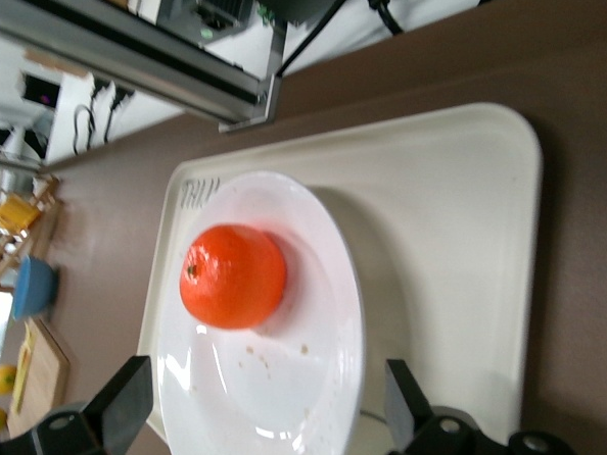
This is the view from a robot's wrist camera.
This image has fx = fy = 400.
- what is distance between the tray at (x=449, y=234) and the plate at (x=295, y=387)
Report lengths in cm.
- Roughly 14.3 centimetres in a straight line.
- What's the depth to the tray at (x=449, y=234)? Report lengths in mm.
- 203 millimetres, roughly.
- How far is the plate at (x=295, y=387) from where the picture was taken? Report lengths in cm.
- 26.2 centimetres, roughly.
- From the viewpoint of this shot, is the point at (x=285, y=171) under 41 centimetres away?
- yes
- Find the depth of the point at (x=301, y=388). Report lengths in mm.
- Roughly 258 millimetres from the viewpoint.
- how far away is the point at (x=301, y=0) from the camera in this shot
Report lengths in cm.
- Maybe 30.2 centimetres.
